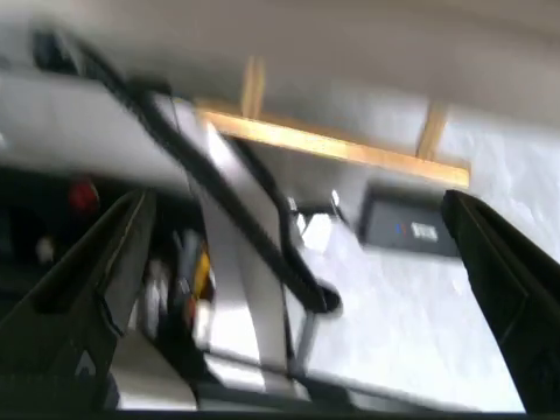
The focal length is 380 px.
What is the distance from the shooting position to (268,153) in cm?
70.9

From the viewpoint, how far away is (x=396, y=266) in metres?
0.78

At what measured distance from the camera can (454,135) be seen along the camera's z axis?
0.67 meters

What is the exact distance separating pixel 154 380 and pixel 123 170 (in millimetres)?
273

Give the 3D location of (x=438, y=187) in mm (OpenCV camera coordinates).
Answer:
(305, -44, 734)

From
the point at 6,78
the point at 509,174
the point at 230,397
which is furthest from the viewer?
the point at 509,174

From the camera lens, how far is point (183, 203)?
1.498ft

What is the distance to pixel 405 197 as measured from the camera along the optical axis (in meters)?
0.72

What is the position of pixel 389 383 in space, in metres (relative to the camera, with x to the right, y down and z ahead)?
(0.262, 0.417, 0.909)

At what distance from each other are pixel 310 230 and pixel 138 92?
450mm

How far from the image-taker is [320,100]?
671 millimetres

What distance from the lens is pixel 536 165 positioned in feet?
2.18

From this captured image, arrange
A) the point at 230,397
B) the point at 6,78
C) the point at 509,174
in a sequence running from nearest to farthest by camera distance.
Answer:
the point at 230,397
the point at 6,78
the point at 509,174

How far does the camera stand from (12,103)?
424 millimetres

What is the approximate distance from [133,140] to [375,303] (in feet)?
2.00

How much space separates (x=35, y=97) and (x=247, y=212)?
0.27m

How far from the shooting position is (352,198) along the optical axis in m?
0.73

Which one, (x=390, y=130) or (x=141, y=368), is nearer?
(x=141, y=368)

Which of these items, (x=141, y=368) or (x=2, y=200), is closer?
(x=141, y=368)

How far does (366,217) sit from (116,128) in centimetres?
47.3

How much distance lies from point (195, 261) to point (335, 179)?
299mm

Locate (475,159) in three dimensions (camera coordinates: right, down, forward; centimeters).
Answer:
(34.7, -9.0, 67.3)

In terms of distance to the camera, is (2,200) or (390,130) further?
(390,130)
